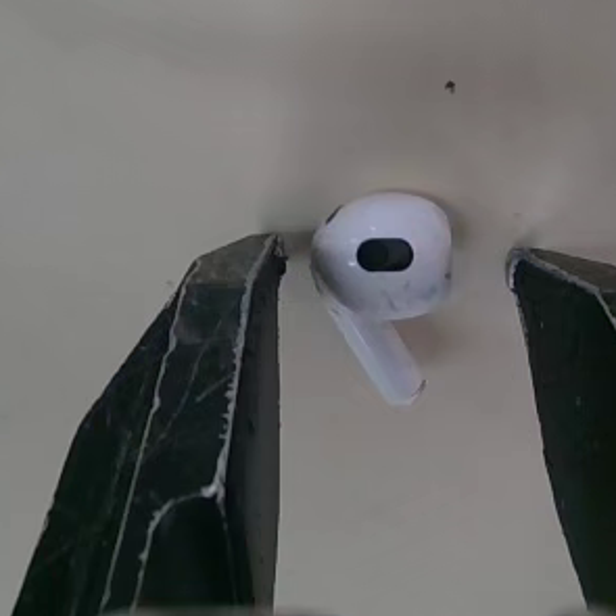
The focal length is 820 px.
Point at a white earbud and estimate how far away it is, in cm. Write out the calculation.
Position in the image: (383, 247)
Opposite edges: (322, 298), (445, 298)
Apparent span = 445 - 322 = 123 px
Real span: about 1.6 cm
Depth = focal length * real span / apparent span = 820 * 1.6 / 123 = 10.7 cm
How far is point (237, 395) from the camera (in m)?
0.067
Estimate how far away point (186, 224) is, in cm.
10.5
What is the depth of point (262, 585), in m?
0.069
